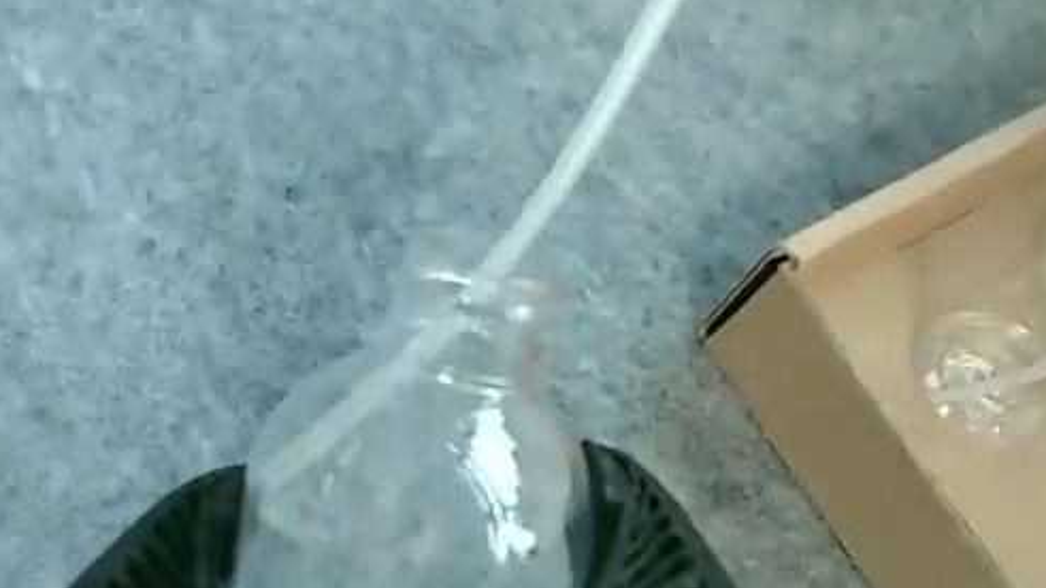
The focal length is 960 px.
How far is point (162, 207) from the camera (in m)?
0.216
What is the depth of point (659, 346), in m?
0.222
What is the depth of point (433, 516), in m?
0.116
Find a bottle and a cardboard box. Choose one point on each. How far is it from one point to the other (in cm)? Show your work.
Bottle: pixel (407, 586), depth ≈ 11.8 cm
Cardboard box: pixel (970, 533), depth ≈ 17.2 cm
Difference in the image plane ≈ 9.9 cm
Depth difference = 17.2 − 11.8 = 5.4 cm
Distance = √(difference in the image plane² + depth difference²) = √(9.9² + 5.4²) = 11.3 cm
